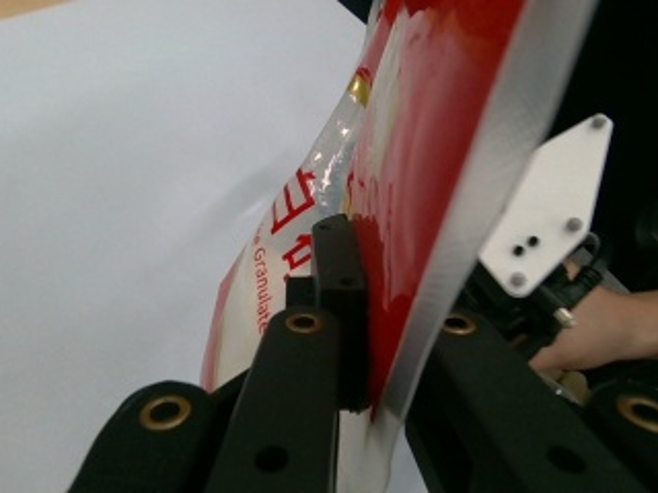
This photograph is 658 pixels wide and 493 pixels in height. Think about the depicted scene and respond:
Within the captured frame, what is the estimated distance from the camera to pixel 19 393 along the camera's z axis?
22.6 cm

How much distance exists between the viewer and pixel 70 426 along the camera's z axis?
22.9 centimetres

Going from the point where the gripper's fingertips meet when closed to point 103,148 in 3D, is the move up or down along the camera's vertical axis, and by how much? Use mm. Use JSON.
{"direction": "up", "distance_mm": 79}

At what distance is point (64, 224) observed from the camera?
28.1 centimetres

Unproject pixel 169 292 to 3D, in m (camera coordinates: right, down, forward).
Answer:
(-0.106, 0.031, 0.289)

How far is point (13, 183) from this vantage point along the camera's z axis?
0.279m

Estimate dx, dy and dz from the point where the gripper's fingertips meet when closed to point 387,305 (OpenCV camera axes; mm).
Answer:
(6, 4, -34)

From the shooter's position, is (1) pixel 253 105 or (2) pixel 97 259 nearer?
(2) pixel 97 259

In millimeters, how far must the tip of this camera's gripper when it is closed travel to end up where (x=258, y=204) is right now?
254

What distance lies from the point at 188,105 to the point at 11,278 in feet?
0.652

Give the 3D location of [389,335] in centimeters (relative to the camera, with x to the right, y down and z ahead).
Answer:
(1.0, 1.5, 7.6)

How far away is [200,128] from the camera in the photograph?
0.369 metres

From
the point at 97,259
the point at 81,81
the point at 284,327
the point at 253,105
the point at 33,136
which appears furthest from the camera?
the point at 253,105

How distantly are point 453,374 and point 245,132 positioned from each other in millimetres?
357

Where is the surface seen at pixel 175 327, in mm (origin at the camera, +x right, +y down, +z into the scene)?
(-98, 52, 280)

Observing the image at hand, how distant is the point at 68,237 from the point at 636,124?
939 mm

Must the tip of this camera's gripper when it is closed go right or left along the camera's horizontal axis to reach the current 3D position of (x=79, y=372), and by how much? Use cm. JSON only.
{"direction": "left", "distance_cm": 14.6}

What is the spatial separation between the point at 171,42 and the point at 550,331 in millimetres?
390

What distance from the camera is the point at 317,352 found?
69 mm

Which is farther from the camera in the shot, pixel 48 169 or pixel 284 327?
pixel 48 169

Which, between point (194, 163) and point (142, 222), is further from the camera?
point (194, 163)

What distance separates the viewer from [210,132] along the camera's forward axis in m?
0.372

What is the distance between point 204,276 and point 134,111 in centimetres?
15.3

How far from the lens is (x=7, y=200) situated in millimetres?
272

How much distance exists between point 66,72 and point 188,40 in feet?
0.397

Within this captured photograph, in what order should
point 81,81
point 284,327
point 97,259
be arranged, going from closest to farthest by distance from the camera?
point 284,327, point 97,259, point 81,81

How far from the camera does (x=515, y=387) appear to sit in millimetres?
62
